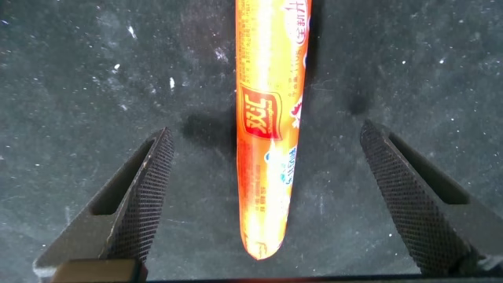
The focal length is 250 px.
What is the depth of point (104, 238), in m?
0.069
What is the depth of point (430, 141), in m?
0.145
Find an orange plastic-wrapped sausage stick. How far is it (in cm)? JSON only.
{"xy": [273, 20], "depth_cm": 8.8}
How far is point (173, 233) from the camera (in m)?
0.181
